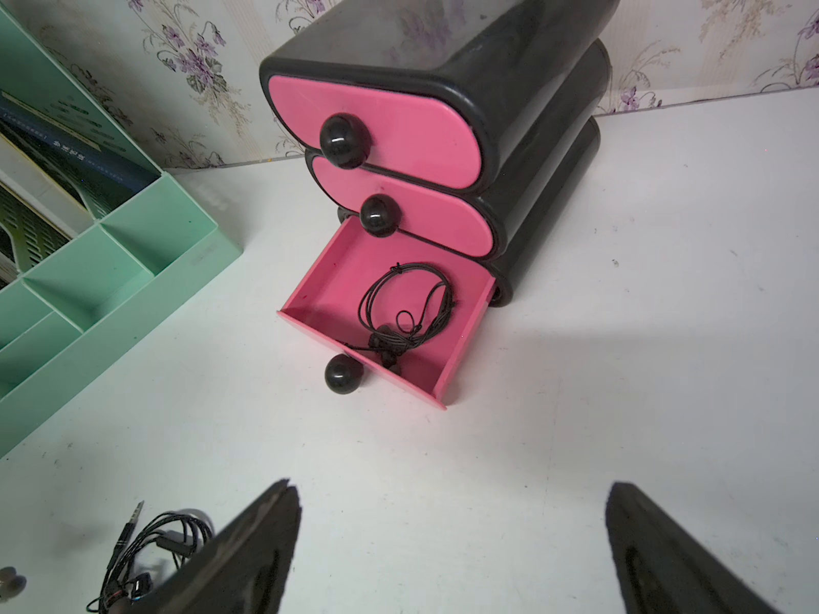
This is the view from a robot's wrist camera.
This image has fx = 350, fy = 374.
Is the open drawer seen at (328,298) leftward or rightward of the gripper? left
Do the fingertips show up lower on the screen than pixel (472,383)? yes
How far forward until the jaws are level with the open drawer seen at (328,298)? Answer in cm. 24.7 centimetres
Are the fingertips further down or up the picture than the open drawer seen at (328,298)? down
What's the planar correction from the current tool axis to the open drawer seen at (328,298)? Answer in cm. 11.8 centimetres left, 6.0 centimetres down
